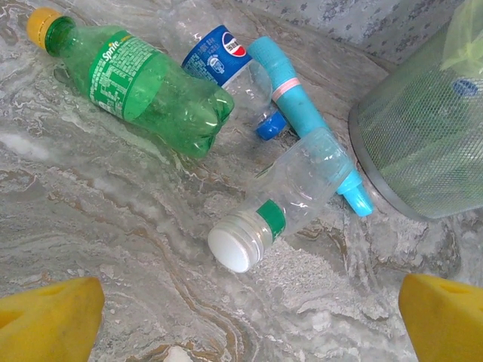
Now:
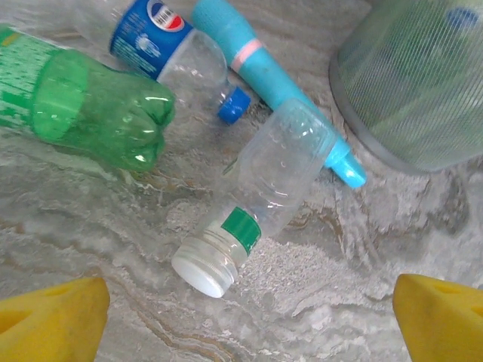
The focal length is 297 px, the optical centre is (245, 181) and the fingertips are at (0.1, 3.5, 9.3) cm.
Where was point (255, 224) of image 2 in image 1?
[282, 216]
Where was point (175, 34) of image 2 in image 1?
[238, 59]
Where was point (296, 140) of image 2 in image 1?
[322, 160]
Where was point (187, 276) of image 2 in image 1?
[221, 248]
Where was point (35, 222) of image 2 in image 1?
[102, 180]
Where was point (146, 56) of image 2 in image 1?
[212, 72]
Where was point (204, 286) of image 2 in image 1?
[234, 258]
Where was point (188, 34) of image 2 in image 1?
[248, 61]
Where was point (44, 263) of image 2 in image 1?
[104, 215]
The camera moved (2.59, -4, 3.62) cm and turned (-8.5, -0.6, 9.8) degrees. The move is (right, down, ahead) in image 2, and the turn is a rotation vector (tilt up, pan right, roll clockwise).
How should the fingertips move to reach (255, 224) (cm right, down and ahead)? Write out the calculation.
Match in image 1: (282, 216)
Lens distortion: small
With the camera's turn undone = (282, 216) rotated by (8.5, 0.6, -9.8) degrees = (287, 165)
Parallax in y = 165 − 224 = -59 px
Pixels from centre = 165 − 181 = -16 px
Depth = (focal length × move down − pixels from centre × move ahead) ÷ parallax = (297 × (-4) − (-16) × 3.62) ÷ (-59) = (-1188 − (-57.92)) ÷ (-59) = -1130.08 ÷ (-59) = 19.2 cm
Right of the camera = (x − centre x) × depth ÷ focal length = (255 − 245) × 19.2 ÷ 297 = 0.6 cm
Down from the camera = (y − centre y) × depth ÷ focal length = (224 − 181) × 19.2 ÷ 297 = 2.8 cm
Offset = (right, down, depth) − fingertips = (0.6, 2.8, 19.2) − (0.1, 3.5, 9.3) = (0.5, -0.7, 9.9) cm
If I closed now, would that point be between the fingertips? no
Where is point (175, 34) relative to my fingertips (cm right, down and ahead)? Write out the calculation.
Match in image 1: (238, 59)
Lens distortion: small
With the camera's turn undone = (238, 59) rotated by (8.5, 0.6, -9.8) degrees = (214, 7)
Parallax in x = 214 − 175 = 39 px
Pixels from centre = 214 − 245 = -31 px
Depth = (focal length × move right − pixels from centre × move ahead) ÷ parallax = (297 × 2.59 − (-31) × 3.62) ÷ 39 = (769.23 − (-112.22)) ÷ 39 = 881.45 ÷ 39 = 22.6 cm
Right of the camera = (x − centre x) × depth ÷ focal length = (175 − 245) × 22.6 ÷ 297 = -5.3 cm
Down from the camera = (y − centre y) × depth ÷ focal length = (34 − 181) × 22.6 ÷ 297 = -11.2 cm
Offset = (right, down, depth) − fingertips = (-5.3, -11.2, 22.6) − (0.1, 3.5, 9.3) = (-5.4, -14.7, 13.3) cm
If I closed now, would that point be between the fingertips? no
